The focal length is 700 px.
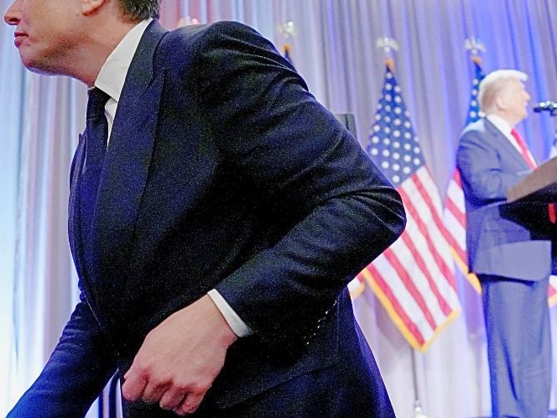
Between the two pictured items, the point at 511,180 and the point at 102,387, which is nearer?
the point at 102,387

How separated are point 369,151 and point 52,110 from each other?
6.58 ft

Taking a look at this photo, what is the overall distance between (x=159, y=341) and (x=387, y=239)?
0.82ft

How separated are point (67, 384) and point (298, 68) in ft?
12.8

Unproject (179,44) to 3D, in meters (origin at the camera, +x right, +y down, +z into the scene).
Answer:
(-0.12, -0.20, 0.83)

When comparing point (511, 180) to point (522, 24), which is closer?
point (511, 180)

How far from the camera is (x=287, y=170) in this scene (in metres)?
0.73

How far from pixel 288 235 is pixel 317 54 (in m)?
4.19

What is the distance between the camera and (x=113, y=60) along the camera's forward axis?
928 millimetres

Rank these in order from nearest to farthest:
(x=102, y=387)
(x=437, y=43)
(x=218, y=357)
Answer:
(x=218, y=357), (x=102, y=387), (x=437, y=43)

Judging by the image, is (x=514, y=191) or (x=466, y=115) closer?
(x=514, y=191)

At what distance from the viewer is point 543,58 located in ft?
17.1

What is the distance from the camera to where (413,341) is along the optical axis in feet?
14.2

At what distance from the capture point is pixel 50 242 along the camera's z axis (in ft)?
13.4

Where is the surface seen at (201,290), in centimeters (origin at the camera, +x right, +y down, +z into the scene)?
(-8, 9, 76)

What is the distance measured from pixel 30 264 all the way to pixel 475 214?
2512 millimetres

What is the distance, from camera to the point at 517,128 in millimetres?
4903

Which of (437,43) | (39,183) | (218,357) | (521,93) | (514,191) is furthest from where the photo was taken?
(437,43)

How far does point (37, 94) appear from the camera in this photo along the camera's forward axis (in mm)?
4310

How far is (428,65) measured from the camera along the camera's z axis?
16.2ft

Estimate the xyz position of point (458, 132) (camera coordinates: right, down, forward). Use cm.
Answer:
(128, -54, 489)

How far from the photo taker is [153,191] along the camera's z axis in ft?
2.52

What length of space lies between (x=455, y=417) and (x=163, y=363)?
414 cm
